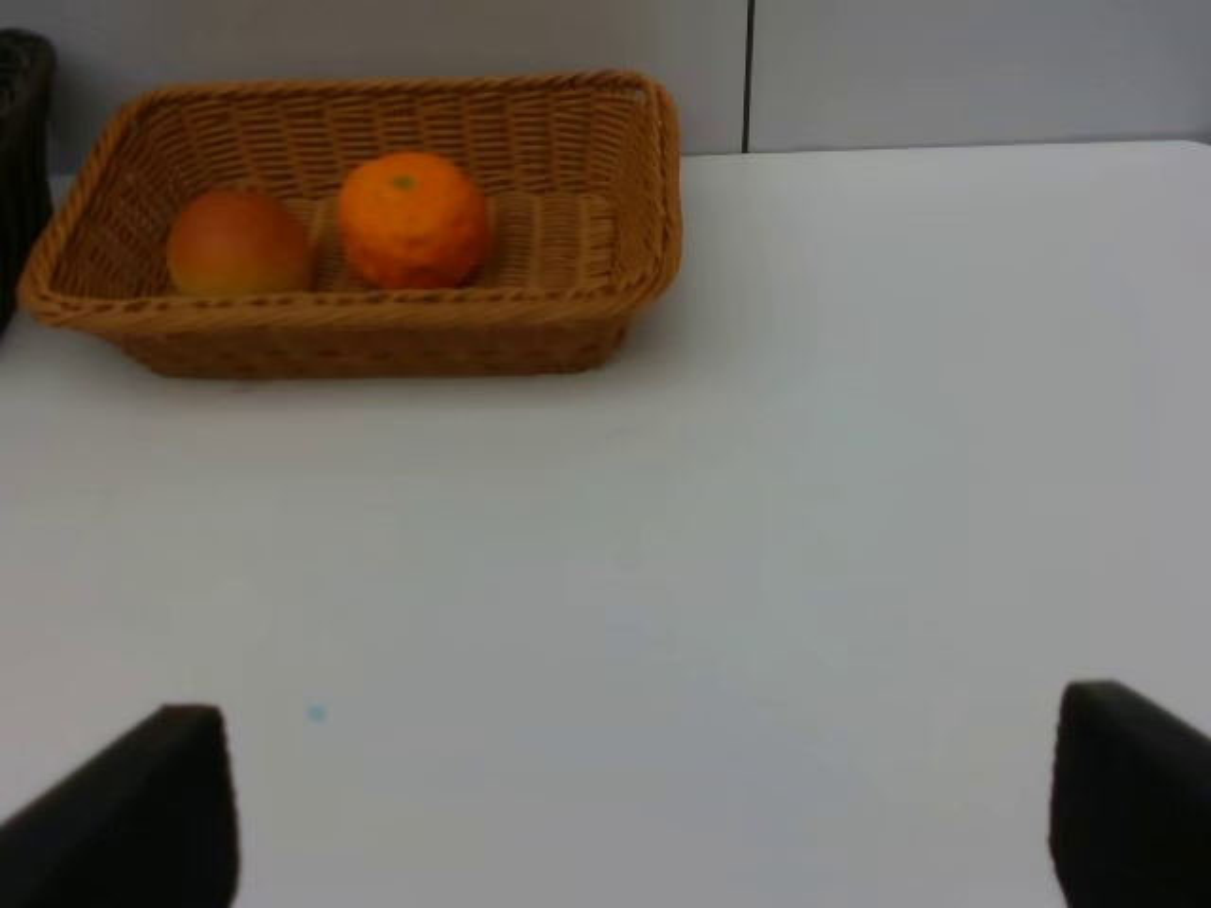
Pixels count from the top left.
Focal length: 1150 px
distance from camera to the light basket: 534 mm.
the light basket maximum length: 305 mm.
